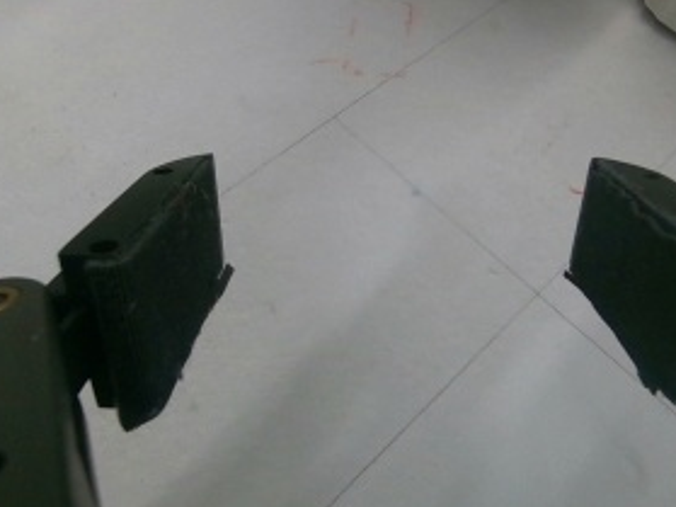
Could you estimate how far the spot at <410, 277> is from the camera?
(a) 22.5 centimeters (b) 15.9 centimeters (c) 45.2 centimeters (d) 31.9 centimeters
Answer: b
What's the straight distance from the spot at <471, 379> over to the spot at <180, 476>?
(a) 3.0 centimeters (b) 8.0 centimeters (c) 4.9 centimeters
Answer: b
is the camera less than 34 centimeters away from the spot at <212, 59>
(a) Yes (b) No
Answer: a
